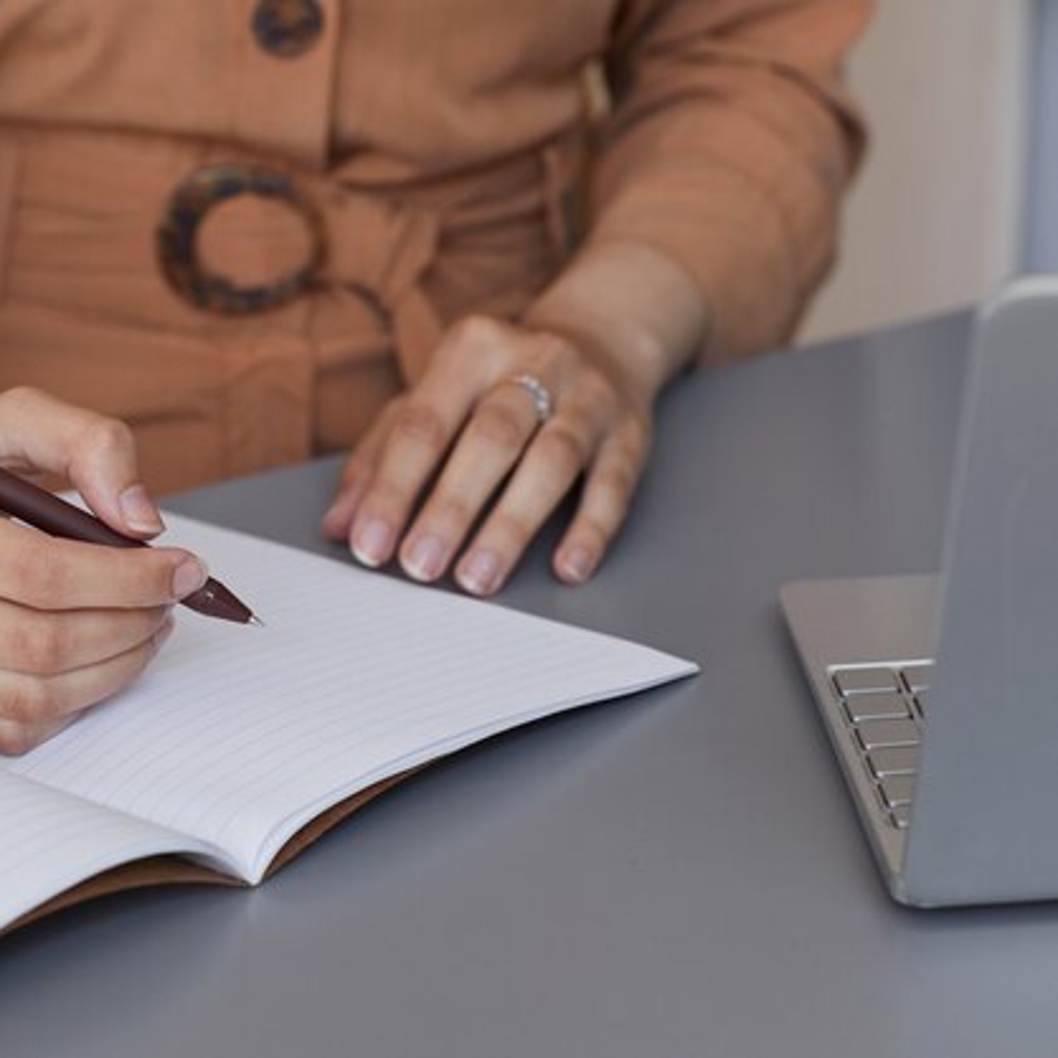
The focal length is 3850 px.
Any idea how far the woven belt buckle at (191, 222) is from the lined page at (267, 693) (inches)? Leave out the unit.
13.7
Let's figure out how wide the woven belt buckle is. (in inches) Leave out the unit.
2.1
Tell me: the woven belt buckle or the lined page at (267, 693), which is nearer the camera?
lined page
